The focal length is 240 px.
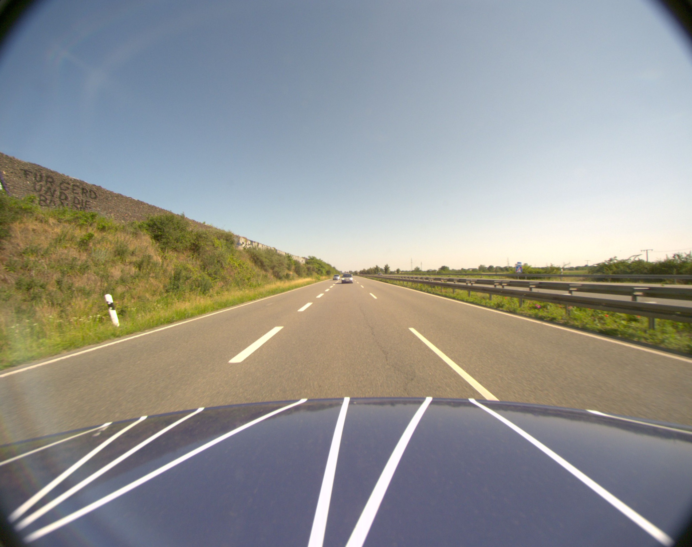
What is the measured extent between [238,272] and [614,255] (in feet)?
131

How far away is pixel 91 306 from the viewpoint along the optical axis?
31.4 feet

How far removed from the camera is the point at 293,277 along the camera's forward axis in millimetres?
46057

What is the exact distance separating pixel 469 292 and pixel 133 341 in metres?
14.2

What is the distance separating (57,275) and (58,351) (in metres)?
6.00

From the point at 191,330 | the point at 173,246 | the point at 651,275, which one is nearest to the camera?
the point at 191,330

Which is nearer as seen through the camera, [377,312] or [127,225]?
[377,312]

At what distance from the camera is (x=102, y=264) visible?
11381 millimetres

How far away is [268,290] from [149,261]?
8.23m

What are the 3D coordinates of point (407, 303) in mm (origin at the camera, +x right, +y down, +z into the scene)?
(2946, 1325, 11824)

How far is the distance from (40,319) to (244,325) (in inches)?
250

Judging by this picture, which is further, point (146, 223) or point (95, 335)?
point (146, 223)

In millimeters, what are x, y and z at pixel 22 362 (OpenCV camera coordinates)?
(-6627, 1756, 4959)

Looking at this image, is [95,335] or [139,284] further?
[139,284]

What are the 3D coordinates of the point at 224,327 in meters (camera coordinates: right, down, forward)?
(-4.25, 1.76, 8.44)

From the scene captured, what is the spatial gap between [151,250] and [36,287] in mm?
7779

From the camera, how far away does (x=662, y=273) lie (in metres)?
20.4

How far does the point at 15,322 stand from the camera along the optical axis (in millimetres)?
7188

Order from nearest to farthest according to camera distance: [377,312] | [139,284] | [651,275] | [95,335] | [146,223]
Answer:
[95,335], [377,312], [139,284], [146,223], [651,275]

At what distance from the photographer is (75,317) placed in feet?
27.7

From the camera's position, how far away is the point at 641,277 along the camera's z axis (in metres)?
23.9

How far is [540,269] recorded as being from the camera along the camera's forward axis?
33210mm

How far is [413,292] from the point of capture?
56.7 feet
